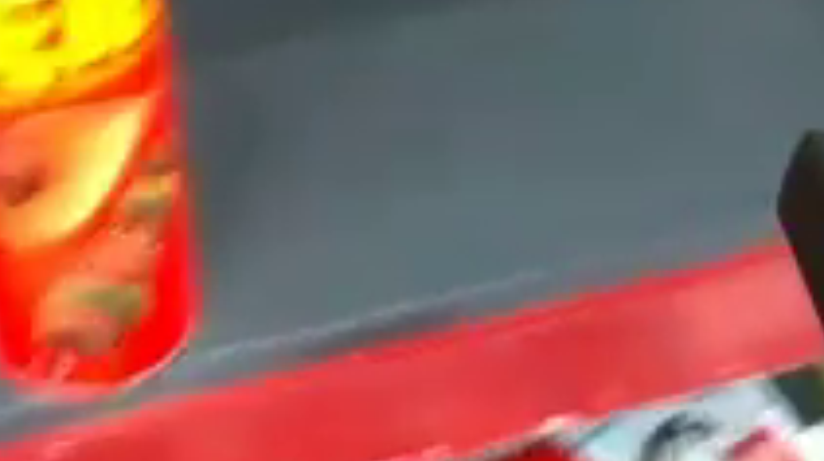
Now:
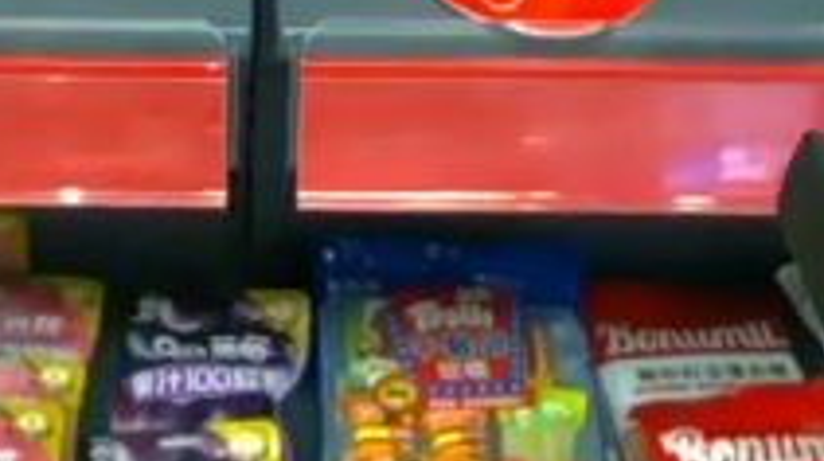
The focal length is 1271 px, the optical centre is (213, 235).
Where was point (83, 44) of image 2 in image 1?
out of view
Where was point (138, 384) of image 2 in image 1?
out of view
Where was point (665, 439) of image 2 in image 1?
out of view
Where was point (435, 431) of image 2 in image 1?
out of view
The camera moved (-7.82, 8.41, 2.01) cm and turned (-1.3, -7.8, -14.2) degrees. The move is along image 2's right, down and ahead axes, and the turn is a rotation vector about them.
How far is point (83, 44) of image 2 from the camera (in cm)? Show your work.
Match in image 1: out of view, so can't triangulate
Depth ≈ 31.5 cm
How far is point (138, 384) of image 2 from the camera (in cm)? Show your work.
Match in image 1: out of view, so can't triangulate
Depth ≈ 72.6 cm
